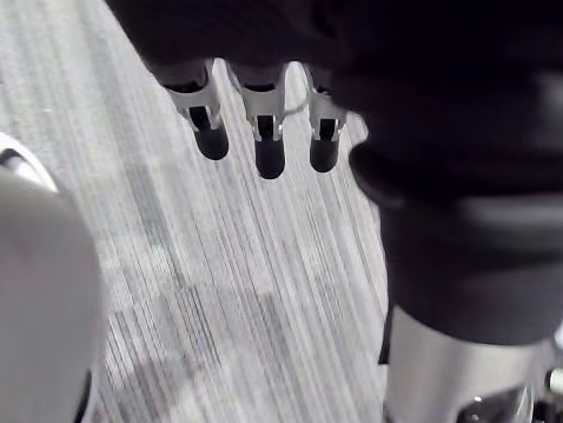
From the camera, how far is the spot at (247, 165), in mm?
552
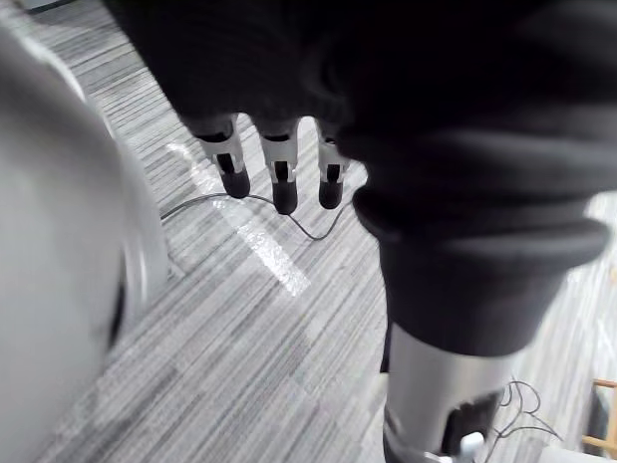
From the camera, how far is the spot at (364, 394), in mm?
708
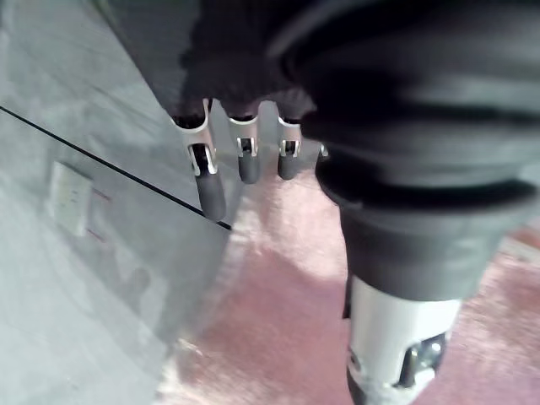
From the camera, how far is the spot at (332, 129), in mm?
65
